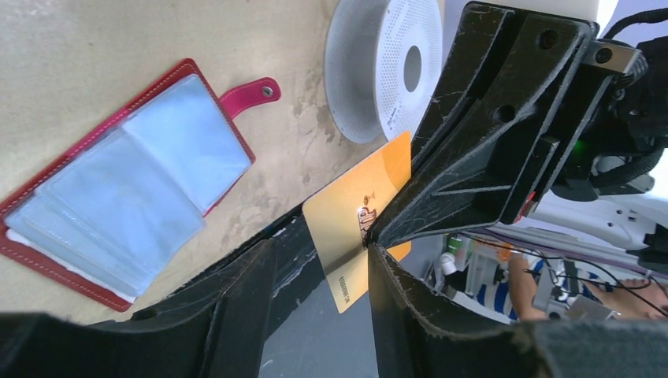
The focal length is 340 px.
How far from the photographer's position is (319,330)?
0.468m

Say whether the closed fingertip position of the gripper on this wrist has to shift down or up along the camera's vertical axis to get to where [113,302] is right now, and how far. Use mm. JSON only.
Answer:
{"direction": "down", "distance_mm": 52}

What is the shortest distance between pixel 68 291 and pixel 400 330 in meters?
0.231

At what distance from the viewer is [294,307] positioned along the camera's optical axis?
0.408 metres

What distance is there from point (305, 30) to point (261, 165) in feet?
0.473

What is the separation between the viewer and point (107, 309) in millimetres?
233

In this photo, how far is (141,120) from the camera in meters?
0.218

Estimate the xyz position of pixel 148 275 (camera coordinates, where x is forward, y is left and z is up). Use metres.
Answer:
(0.239, 0.136, -0.059)

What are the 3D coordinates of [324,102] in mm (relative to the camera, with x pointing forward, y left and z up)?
(389, 17, 102)

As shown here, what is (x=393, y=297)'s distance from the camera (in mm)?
86

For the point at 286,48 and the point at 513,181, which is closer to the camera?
the point at 513,181

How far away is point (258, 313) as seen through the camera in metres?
0.112

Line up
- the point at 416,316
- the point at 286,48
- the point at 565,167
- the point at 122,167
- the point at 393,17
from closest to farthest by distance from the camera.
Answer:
the point at 416,316 → the point at 122,167 → the point at 565,167 → the point at 286,48 → the point at 393,17

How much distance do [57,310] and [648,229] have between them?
1.830 ft

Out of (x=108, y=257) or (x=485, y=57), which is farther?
(x=108, y=257)

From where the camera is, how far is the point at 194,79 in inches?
9.30

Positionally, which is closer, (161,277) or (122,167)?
(122,167)

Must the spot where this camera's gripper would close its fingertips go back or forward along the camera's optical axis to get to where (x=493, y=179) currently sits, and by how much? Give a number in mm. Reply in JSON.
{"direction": "forward", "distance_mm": 22}

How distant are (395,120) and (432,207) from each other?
0.260 metres

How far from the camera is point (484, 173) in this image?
173mm

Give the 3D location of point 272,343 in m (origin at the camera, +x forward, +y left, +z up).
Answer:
(0.386, 0.076, -0.174)

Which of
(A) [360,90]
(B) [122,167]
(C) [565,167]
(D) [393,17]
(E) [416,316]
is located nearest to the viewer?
(E) [416,316]

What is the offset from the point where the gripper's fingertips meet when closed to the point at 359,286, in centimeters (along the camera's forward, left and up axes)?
(1.8, -1.8, -2.2)

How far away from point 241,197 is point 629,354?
0.307 m

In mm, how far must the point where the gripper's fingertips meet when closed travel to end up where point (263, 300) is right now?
37

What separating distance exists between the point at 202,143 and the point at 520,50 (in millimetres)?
213

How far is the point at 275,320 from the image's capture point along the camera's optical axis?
381 millimetres
